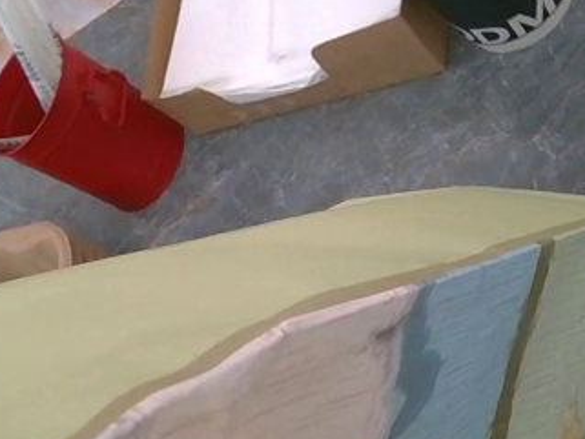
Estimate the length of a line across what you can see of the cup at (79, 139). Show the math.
True size ≈ 8.5 cm
Opposite edges: (62, 179), (110, 69)
Size in pixels = √((110 - 62)² + (179 - 69)²) = 120 px
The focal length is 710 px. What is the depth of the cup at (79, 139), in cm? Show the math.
Distance from the camera = focal length · true size / size in pixels = 710 · 8.5 / 120 = 50.3 cm
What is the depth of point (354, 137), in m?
0.450
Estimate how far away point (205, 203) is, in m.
0.521
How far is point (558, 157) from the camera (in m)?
0.363
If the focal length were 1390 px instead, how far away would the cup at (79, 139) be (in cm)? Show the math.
Distance from the camera = focal length · true size / size in pixels = 1390 · 8.5 / 120 = 98.5 cm
